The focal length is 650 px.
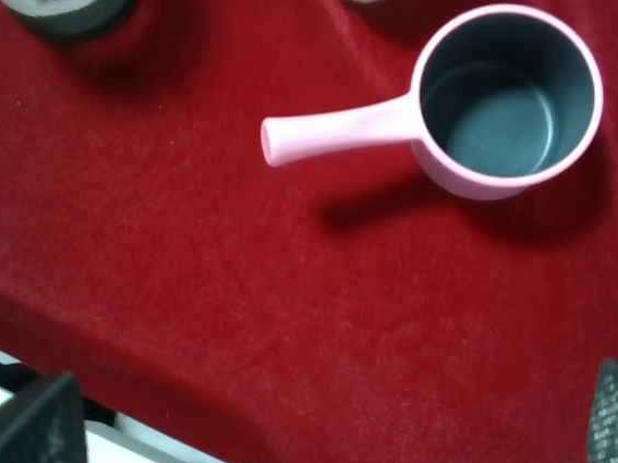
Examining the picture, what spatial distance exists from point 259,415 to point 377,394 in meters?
0.06

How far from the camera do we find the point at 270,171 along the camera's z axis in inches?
14.41

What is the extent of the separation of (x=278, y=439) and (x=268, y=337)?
0.177 ft

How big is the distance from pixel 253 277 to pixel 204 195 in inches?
2.10

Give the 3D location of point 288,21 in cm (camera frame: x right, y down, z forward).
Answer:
(-1.2, -11.9, 37.8)

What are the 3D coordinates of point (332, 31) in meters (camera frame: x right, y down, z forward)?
(0.014, -0.113, 0.376)

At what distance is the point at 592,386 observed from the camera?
343 mm

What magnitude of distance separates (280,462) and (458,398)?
0.328 feet

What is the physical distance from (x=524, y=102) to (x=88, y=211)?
0.25 m

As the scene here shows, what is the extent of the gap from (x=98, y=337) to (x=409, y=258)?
174 mm

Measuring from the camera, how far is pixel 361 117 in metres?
0.31

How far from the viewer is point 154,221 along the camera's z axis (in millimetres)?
365

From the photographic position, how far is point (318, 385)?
13.75 inches

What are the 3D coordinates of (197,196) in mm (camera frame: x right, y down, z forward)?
(-62, -19, 366)

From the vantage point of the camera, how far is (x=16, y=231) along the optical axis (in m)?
0.37

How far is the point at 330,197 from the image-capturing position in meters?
0.36

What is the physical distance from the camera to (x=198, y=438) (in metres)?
0.35

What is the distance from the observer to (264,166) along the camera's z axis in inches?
14.44
